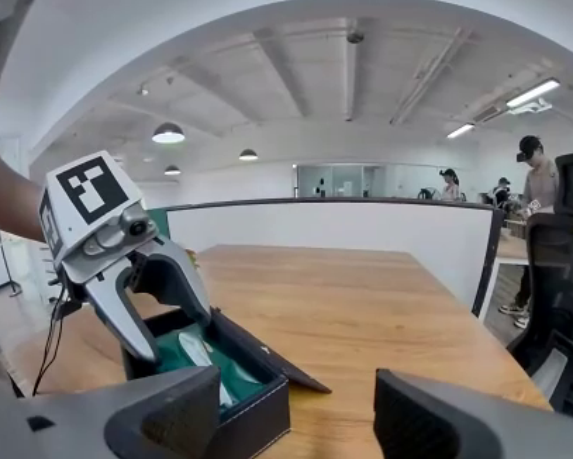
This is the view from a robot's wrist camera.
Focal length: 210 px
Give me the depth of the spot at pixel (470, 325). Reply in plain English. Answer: The z-distance from the camera to the spot at pixel (470, 325) is 32.8 centimetres.
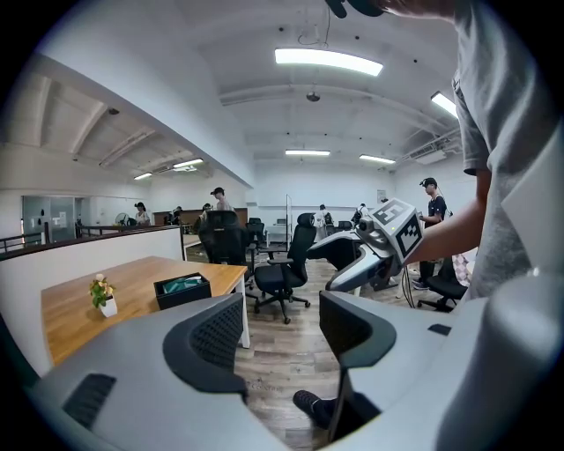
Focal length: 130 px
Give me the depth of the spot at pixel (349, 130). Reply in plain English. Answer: The z-distance from the camera to the spot at pixel (349, 130) is 303.3 centimetres.
